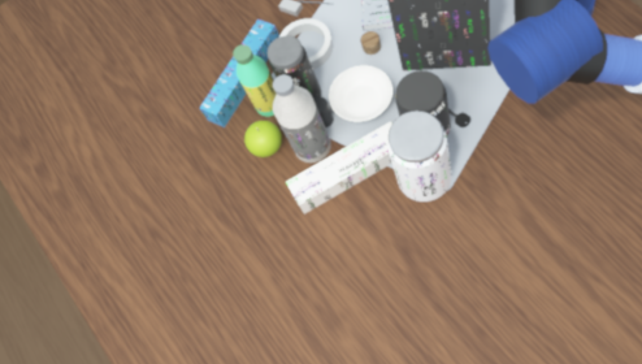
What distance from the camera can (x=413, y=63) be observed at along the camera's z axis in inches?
53.09

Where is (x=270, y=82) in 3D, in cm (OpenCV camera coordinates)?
(-8.4, -16.7, 132.5)

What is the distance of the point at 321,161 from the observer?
1.288m

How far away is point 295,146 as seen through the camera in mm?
1290

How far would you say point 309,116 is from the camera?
1218mm

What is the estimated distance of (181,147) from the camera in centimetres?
140.5

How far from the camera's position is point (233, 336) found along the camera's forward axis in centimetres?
124.2

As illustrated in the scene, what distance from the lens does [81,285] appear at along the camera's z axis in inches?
52.52

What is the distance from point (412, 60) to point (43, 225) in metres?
0.700

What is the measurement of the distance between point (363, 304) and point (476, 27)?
1.546 feet

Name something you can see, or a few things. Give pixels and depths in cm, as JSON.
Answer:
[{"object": "bottle", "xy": [300, 120], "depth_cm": 120.9}, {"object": "jar", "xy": [293, 64], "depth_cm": 125.5}, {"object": "bowl", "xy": [360, 94], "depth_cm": 136.8}]

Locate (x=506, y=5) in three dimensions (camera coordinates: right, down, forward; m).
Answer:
(0.329, -0.313, 1.386)

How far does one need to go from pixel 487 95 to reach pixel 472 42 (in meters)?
0.098

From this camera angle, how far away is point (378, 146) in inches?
50.33
